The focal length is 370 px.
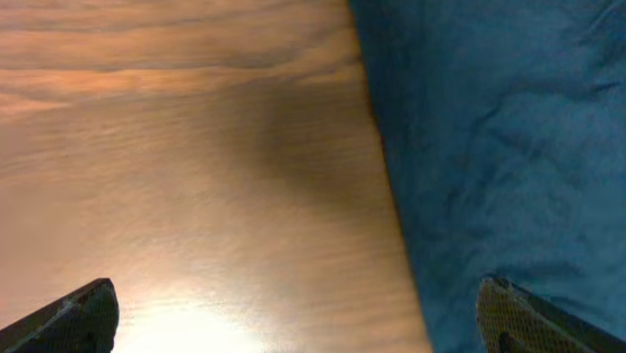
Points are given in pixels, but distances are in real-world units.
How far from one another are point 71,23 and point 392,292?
255 mm

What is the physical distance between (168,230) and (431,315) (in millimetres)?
161

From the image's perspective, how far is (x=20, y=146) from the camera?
20.4cm

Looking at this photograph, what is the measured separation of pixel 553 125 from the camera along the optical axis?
0.784 feet

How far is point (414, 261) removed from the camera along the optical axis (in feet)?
0.727

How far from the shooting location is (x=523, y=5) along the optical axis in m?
0.250

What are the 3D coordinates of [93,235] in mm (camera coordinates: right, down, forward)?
(-126, 34, 204)

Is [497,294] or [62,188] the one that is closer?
[497,294]

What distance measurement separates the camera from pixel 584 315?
0.733 ft

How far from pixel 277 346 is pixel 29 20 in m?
0.246

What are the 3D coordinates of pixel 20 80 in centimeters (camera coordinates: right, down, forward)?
(-17.5, -5.7, 20.8)

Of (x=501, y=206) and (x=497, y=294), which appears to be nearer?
(x=497, y=294)

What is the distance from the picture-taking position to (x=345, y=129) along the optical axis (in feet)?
0.752

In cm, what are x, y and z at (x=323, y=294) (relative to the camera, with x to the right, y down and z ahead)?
(0.6, 6.9, 21.6)

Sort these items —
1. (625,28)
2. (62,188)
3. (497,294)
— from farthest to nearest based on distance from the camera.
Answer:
(625,28)
(62,188)
(497,294)

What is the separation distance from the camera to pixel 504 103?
23.9 cm

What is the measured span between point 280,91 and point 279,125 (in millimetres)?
22

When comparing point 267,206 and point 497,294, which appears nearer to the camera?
point 497,294

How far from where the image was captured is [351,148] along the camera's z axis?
0.228m

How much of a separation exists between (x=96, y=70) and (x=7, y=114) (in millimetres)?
57

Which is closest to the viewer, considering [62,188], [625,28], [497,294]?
[497,294]

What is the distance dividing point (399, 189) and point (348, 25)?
4.34 inches

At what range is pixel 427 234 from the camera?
224mm
